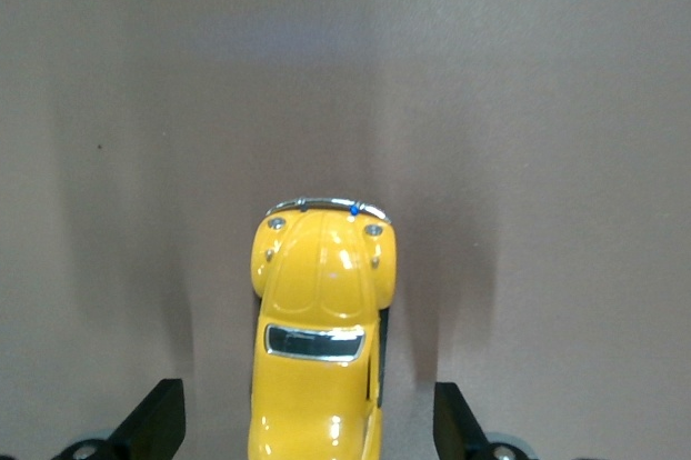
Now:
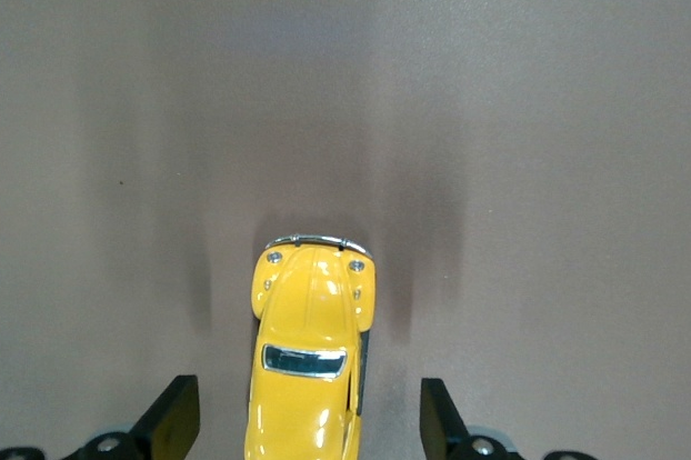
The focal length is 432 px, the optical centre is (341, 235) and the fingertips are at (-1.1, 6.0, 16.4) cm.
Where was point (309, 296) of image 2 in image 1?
[318, 267]
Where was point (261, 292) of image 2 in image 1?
[262, 265]
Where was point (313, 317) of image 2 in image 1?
[324, 291]
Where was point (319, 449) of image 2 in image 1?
[334, 447]
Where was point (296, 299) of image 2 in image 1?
[303, 271]
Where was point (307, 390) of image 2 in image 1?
[319, 376]
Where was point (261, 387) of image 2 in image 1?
[265, 374]
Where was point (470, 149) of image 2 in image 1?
[501, 93]
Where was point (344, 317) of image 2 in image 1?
[361, 290]
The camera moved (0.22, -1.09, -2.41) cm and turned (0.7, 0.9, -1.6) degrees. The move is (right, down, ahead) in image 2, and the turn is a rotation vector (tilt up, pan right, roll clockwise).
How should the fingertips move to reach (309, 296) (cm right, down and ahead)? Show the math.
Same point in image 1: (318, 267)
Lens distortion: small
Corrected for the turn = (318, 267) rotated by (-0.7, -0.9, 1.6) degrees = (310, 272)
Disparity in y = 272 − 296 = -24 px
Pixels from centre = 272 − 235 = 37 px
Depth = (focal length × move down − pixels from centre × move ahead) ÷ disparity = (432 × (-1.09) − 37 × (-2.41)) ÷ (-24) = (-470.88 − (-89.17)) ÷ (-24) = -381.71 ÷ (-24) = 15.9 cm
Right of the camera = (x − centre x) × depth ÷ focal length = (309 − 341) × 15.9 ÷ 432 = -1.2 cm
Down from the camera = (y − centre y) × depth ÷ focal length = (296 − 235) × 15.9 ÷ 432 = 2.2 cm
From the fingertips = (right, down, depth) − fingertips = (-1.2, 2.2, 15.9) − (-1.1, 6.0, 16.4) = (-0.1, -3.8, -0.5) cm
Between the fingers? no
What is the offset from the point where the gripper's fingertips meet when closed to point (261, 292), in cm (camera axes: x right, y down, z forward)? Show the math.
Same point in image 1: (262, 265)
Lens distortion: small
Corrected for the turn = (262, 265) rotated by (-0.7, -0.9, 1.6) degrees = (254, 268)
Disparity in y = 268 − 292 = -24 px
Pixels from centre = 268 − 235 = 33 px
Depth = (focal length × move down − pixels from centre × move ahead) ÷ disparity = (432 × (-1.09) − 33 × (-2.41)) ÷ (-24) = (-470.88 − (-79.53)) ÷ (-24) = -391.35 ÷ (-24) = 16.3 cm
Right of the camera = (x − centre x) × depth ÷ focal length = (261 − 341) × 16.3 ÷ 432 = -3.0 cm
Down from the camera = (y − centre y) × depth ÷ focal length = (292 − 235) × 16.3 ÷ 432 = 2.2 cm
From the fingertips = (right, down, depth) − fingertips = (-3.0, 2.2, 16.3) − (-1.1, 6.0, 16.4) = (-1.9, -3.8, -0.1) cm
Between the fingers? no
